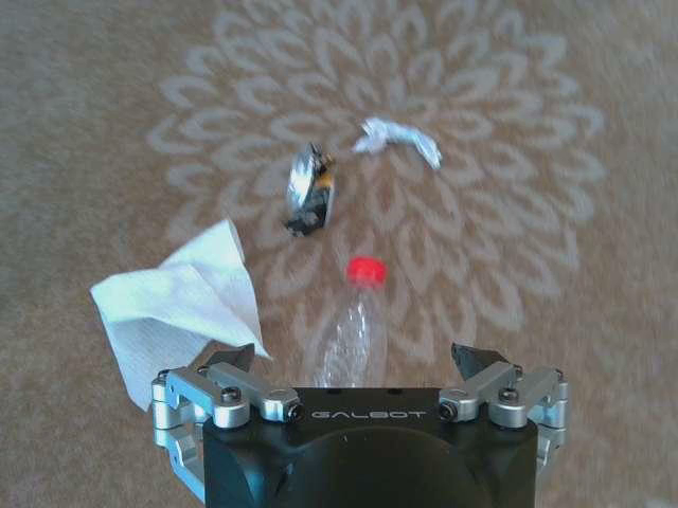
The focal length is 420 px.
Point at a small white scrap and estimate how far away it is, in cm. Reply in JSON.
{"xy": [397, 137], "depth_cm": 40.2}
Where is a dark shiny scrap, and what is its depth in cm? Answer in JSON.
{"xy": [308, 187], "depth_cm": 33.3}
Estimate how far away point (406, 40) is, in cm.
44.0
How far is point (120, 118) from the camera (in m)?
0.40
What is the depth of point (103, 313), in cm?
34.2
